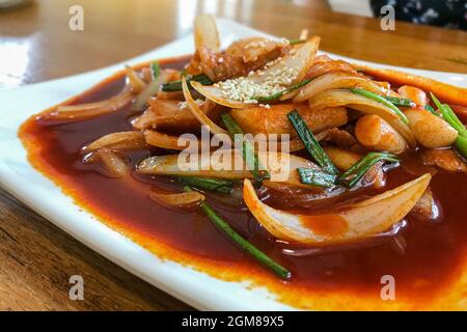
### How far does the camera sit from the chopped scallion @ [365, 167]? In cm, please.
30

